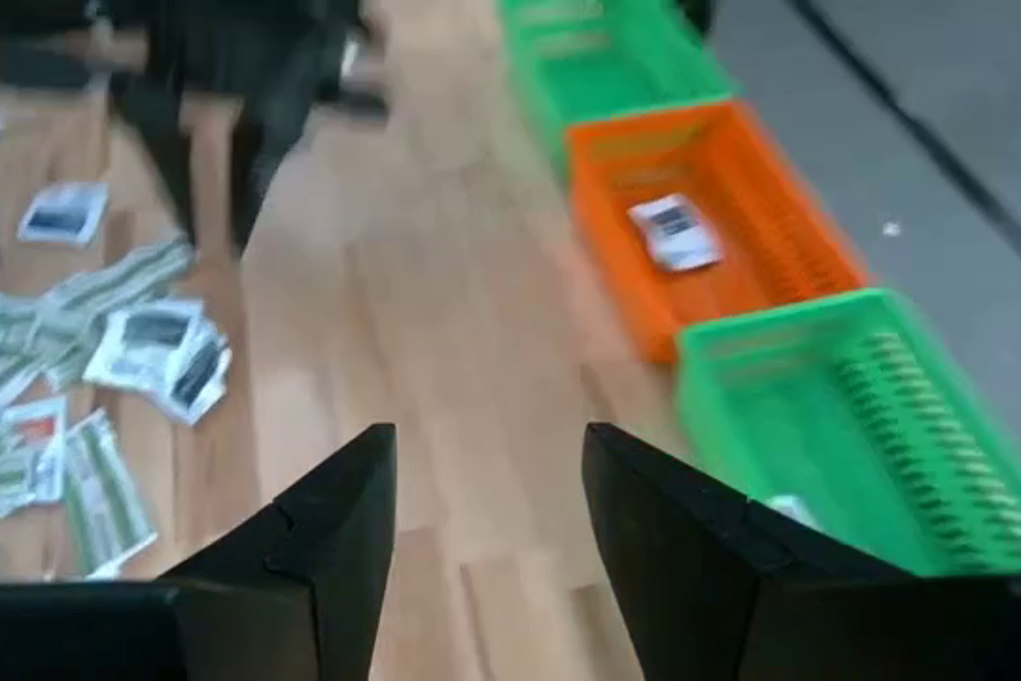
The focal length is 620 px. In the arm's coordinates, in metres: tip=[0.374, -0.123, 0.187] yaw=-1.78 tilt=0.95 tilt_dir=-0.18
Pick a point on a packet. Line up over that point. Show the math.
Packet: pixel (677, 231)
Where the gripper would land: (479, 629)
Offset right in the picture ≈ 0.130 m
Offset up in the picture ≈ 0.225 m
Picture right, in the arm's axes = (cos(yaw), sin(yaw)) = (cos(-1.78), sin(-1.78)) = (-0.208, -0.978)
Picture up, in the arm's axes = (-sin(yaw), cos(yaw)) = (0.978, -0.208)
Move = offset right · picture right + offset up · picture up = 0.130 · (-0.208, -0.978) + 0.225 · (0.978, -0.208) = (0.193, -0.174) m
New position = tip + move = (0.374, -0.123) + (0.193, -0.174) = (0.567, -0.297) m
Distance to move = √(0.193² + (-0.174)²) = 0.260 m
Lined up before the move (within 0.02 m)? 0.260 ≥ 0.02, so no
